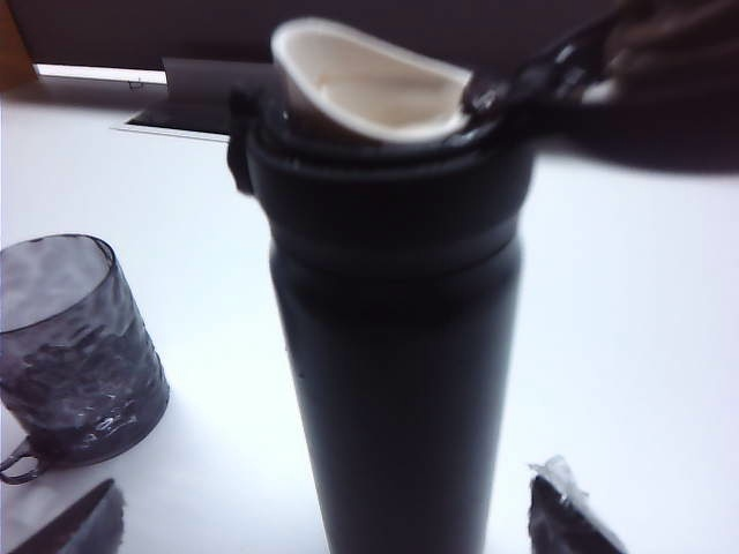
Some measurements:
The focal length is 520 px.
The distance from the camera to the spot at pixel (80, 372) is 246 millimeters.
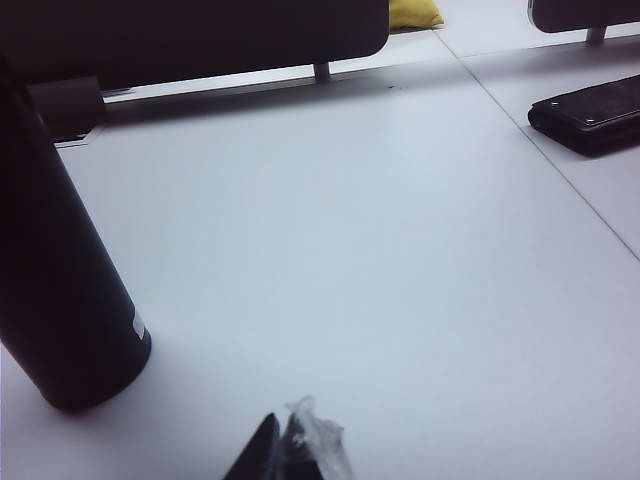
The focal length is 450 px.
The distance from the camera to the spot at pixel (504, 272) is 306 millimeters.
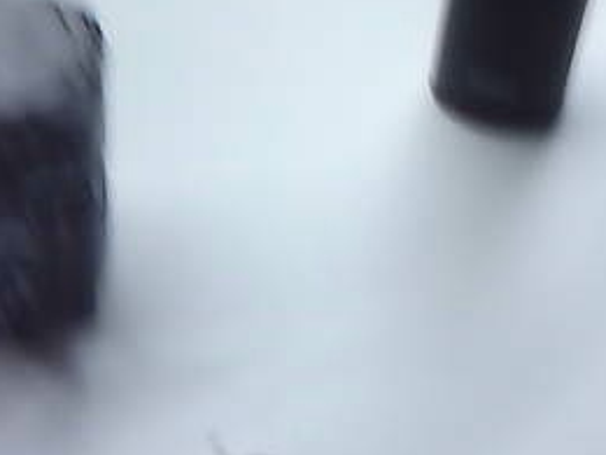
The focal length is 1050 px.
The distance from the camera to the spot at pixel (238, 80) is 493 millimeters.
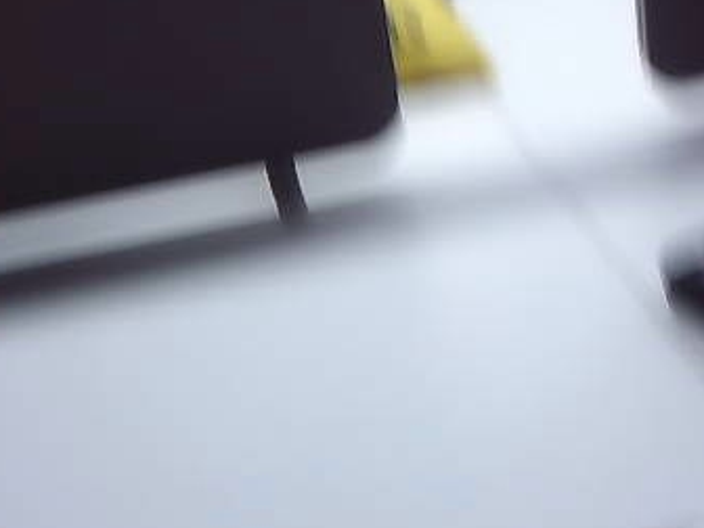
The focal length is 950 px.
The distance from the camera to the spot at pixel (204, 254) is 701 millimeters.
